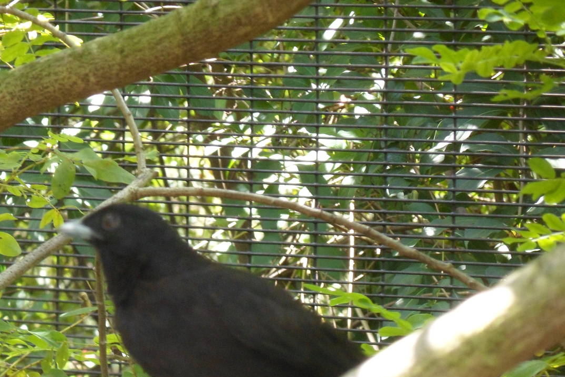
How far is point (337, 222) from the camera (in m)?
4.832
